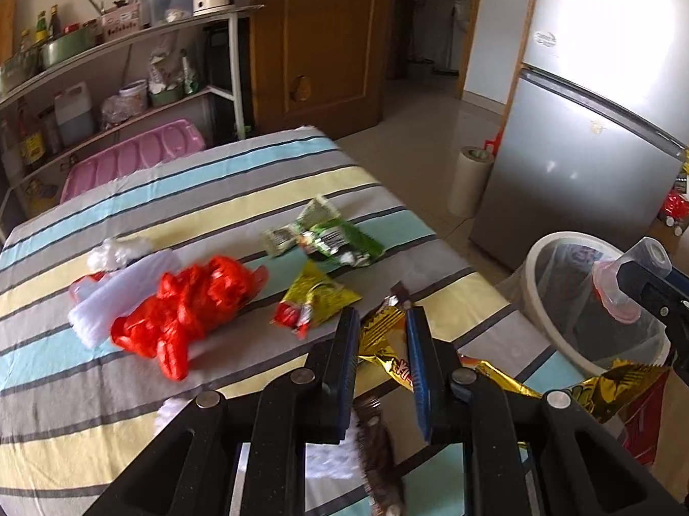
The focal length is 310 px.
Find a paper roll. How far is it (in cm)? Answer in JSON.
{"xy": [470, 180], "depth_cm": 107.5}
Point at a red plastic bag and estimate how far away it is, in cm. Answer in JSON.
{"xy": [190, 312], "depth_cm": 16.9}
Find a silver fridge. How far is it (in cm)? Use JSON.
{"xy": [618, 108], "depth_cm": 53.1}
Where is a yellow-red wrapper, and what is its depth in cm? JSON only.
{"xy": [312, 301], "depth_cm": 20.9}
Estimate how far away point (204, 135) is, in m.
1.21
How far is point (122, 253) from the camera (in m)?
0.22
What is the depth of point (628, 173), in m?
0.57
